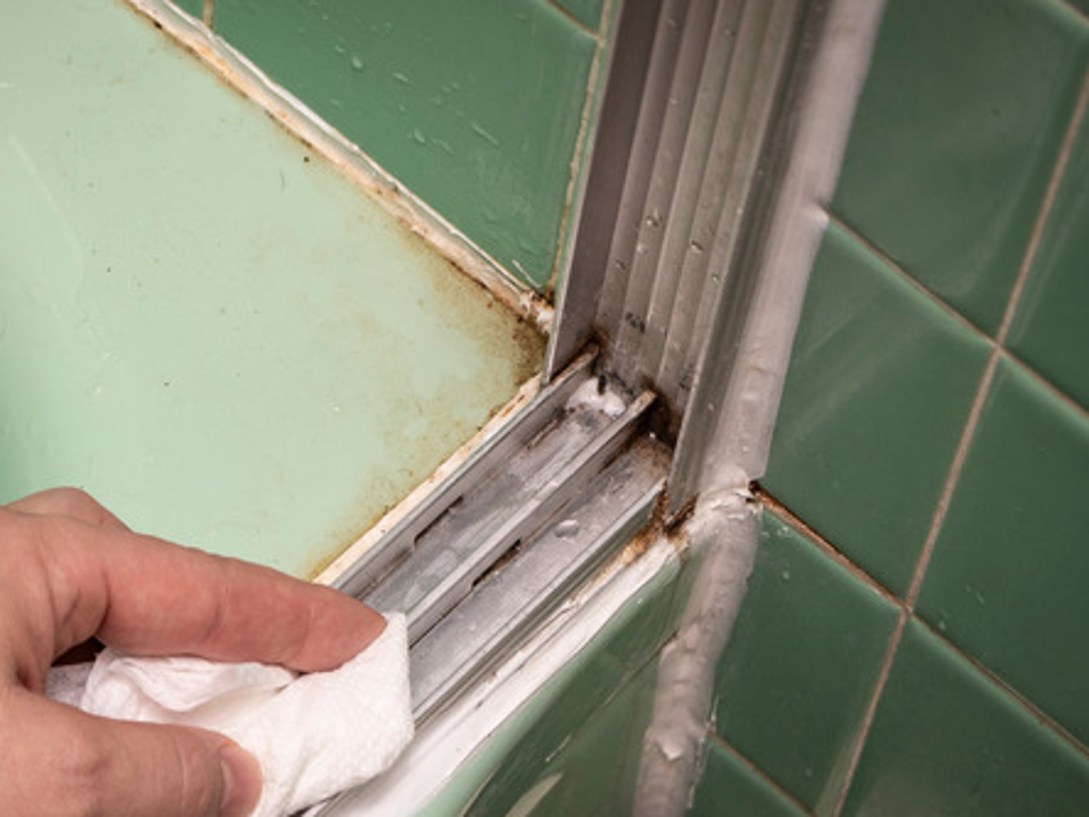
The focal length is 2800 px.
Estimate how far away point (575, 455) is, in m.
0.88
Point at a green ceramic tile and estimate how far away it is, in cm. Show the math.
Location: (871, 408)
Edge pixels: (867, 570), (874, 256)
Span in the image = √((874 - 867)² + (570 - 256)²) = 314 px
Actual span ≈ 9.1 cm
Depth = focal length · actual span / span in the image = 2800 · 9.1 / 314 = 81.1 cm
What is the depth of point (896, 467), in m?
0.81
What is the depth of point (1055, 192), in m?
0.71
